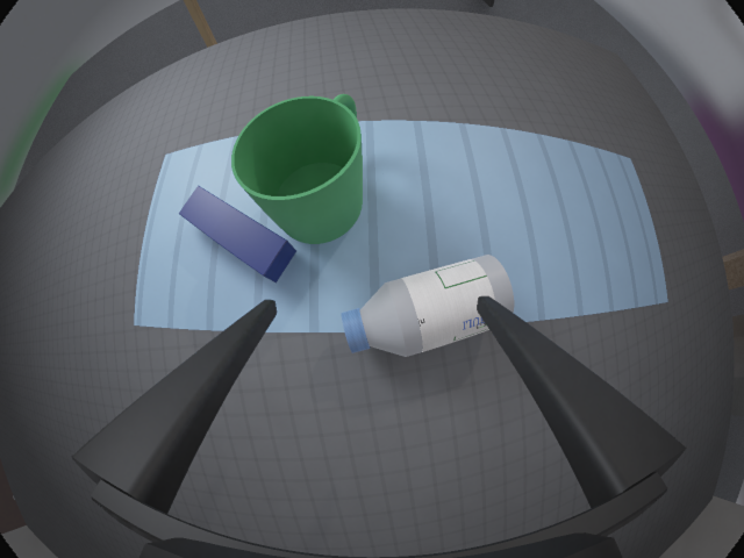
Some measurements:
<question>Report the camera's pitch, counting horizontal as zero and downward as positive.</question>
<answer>79 degrees</answer>
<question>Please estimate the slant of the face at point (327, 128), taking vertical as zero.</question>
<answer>1 degree</answer>
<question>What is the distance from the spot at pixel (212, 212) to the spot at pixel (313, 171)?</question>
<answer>3.9 inches</answer>
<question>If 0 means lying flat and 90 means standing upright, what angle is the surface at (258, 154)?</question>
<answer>89 degrees</answer>
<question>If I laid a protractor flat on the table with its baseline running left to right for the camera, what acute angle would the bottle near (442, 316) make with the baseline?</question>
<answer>15 degrees</answer>
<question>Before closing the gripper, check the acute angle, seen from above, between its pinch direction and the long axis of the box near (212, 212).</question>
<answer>32 degrees</answer>
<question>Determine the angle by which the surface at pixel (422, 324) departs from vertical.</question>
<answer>72 degrees</answer>
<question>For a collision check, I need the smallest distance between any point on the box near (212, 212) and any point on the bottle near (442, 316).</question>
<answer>2.6 inches</answer>
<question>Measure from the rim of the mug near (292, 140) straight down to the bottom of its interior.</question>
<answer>3.2 inches</answer>
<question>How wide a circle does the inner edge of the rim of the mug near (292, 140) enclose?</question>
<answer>3.3 inches</answer>
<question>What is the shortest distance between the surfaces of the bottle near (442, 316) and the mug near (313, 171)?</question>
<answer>2.3 inches</answer>
